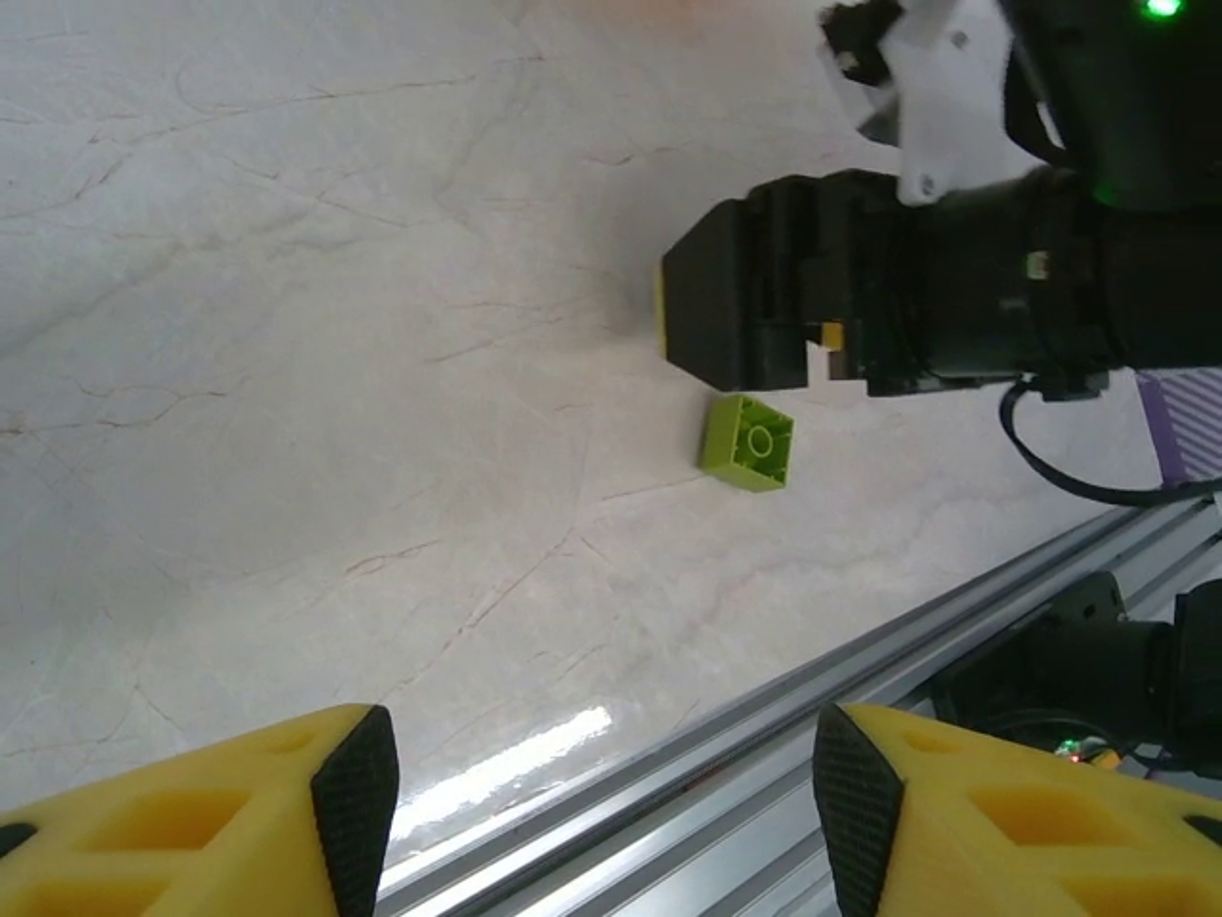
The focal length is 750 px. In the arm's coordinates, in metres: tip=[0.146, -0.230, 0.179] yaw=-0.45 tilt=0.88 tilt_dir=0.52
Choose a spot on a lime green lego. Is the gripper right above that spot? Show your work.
Lime green lego: at (749, 438)
Going straight down, the gripper lands at: (301, 685)
Error right in the image ≈ 0.164 m
Error up in the image ≈ 0.093 m
Image right, in the arm's axes = (cos(yaw), sin(yaw)) = (cos(-0.45), sin(-0.45)) = (0.900, -0.435)
Image up, in the arm's axes = (-sin(yaw), cos(yaw)) = (0.435, 0.900)
Move = error right * image right + error up * image up = 0.164 * (0.900, -0.435) + 0.093 * (0.435, 0.900) = (0.188, 0.012) m
New position = tip + move = (0.146, -0.230) + (0.188, 0.012) = (0.334, -0.218) m
Distance to move = sqrt(0.188^2 + 0.012^2) = 0.188 m
Lined up (within 0.02 m)? 0.188 >= 0.02, so no
